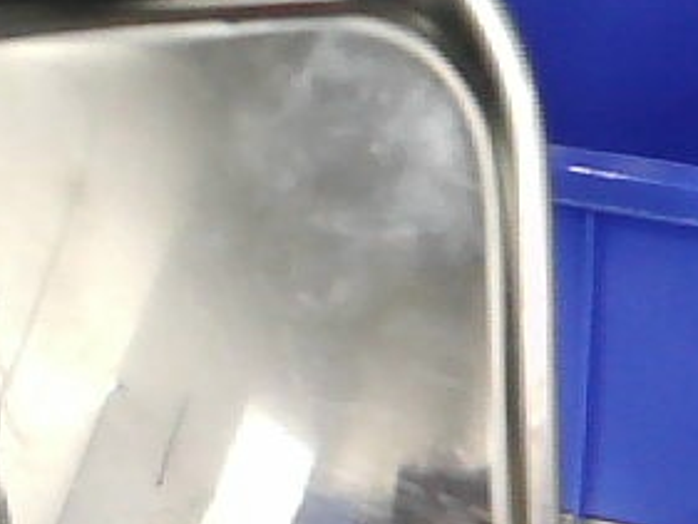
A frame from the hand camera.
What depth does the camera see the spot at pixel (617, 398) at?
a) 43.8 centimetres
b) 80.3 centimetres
a

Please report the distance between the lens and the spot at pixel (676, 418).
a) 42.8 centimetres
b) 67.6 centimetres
a

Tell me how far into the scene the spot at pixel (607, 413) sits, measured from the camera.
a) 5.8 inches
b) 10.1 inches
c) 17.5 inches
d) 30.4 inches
c

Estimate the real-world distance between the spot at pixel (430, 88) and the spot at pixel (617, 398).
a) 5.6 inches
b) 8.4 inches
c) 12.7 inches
c

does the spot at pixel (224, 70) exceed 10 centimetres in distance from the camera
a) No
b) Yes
b

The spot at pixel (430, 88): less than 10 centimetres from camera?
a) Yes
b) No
b

